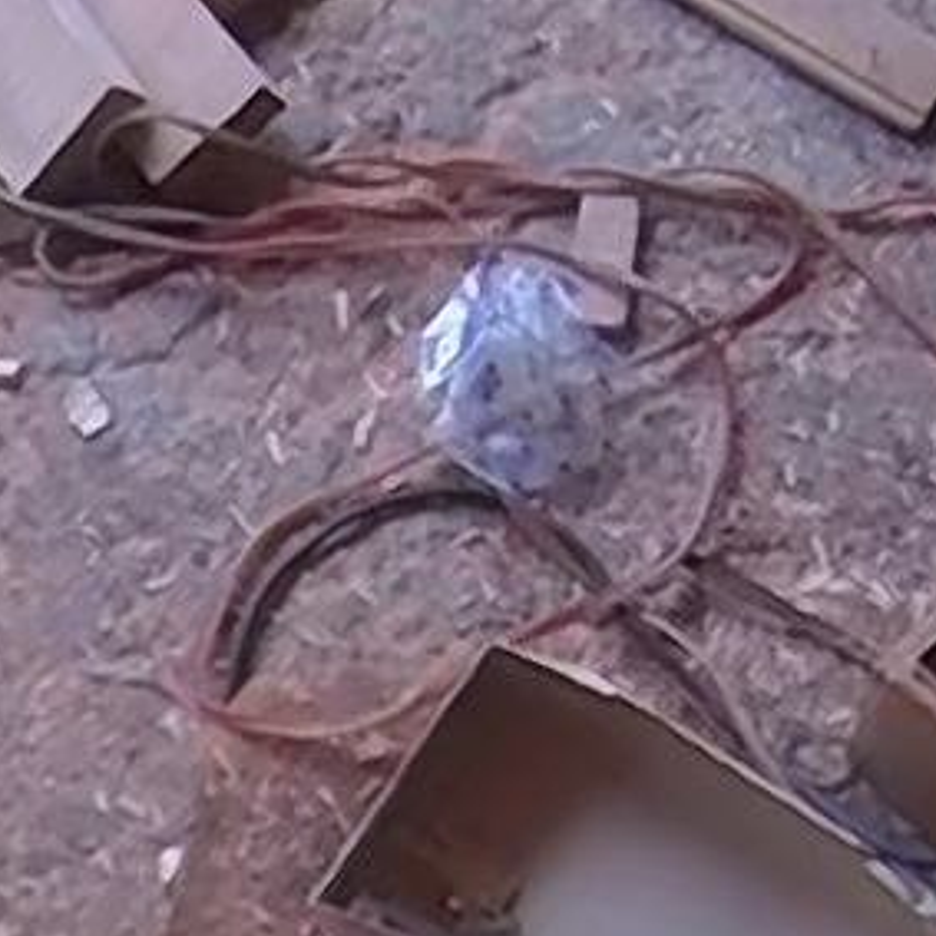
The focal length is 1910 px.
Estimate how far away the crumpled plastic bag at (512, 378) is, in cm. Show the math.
Endpoints: (512, 254), (512, 495)
Physical size ≈ 11.5 cm
Size in the image = 495 - 254 = 241 px
Distance = focal length × physical size / size in the image = 1910 × 11.5 / 241 = 91.1 cm
